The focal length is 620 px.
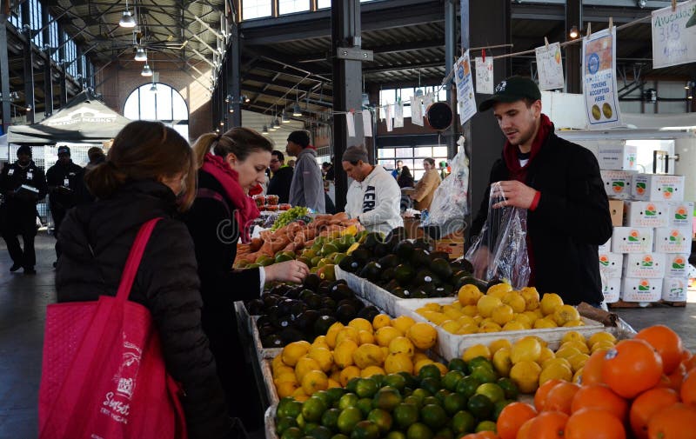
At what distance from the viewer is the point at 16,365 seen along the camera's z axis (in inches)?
198

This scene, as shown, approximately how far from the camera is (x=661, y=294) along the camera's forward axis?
729cm

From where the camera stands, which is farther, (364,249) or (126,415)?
(364,249)

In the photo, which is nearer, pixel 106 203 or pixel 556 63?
pixel 106 203

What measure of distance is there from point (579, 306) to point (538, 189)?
0.57 meters

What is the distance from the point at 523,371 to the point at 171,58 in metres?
36.3

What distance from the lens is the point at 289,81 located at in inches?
997

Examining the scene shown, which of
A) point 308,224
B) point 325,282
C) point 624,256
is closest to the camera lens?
point 325,282

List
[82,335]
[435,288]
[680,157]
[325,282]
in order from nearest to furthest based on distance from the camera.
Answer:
1. [82,335]
2. [435,288]
3. [325,282]
4. [680,157]

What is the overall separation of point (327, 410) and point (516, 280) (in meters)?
1.50

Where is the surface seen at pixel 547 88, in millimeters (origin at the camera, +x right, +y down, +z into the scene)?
(1463, -963, 4539)

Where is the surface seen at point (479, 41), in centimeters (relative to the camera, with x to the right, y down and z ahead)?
(106, -144, 499)

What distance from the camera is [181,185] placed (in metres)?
1.97

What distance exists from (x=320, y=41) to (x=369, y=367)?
16.8 m

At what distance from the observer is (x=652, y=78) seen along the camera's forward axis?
23406mm

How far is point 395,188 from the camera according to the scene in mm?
5945

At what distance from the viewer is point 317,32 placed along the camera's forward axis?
53.0 feet

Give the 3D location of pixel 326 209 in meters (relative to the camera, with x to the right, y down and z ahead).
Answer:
(-0.36, -0.16, 10.59)

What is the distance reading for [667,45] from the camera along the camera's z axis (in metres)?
3.32

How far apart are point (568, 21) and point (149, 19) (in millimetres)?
21200

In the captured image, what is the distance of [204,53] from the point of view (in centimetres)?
3188

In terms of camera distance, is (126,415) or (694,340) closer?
(126,415)

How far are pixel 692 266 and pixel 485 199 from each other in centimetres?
694
